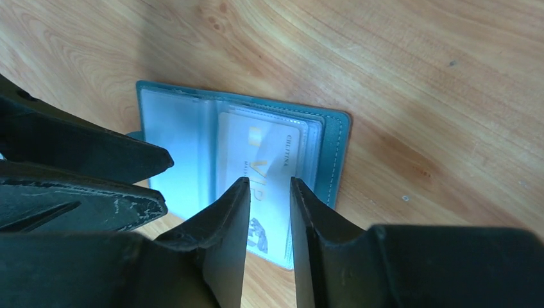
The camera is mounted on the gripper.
Operator: How far away does pixel (17, 129) sit from the point where this was shot?
Robot: 0.138m
Operator: Can you tell how far pixel (226, 89) is from the camera?
Robot: 0.174m
Operator: Tell me the distance from the camera to pixel (245, 71).
Robot: 0.164m
Operator: Estimate the distance between the camera and pixel (26, 76).
Robot: 0.308m
Operator: From the camera, how far is pixel (31, 25)?
Robot: 0.275m
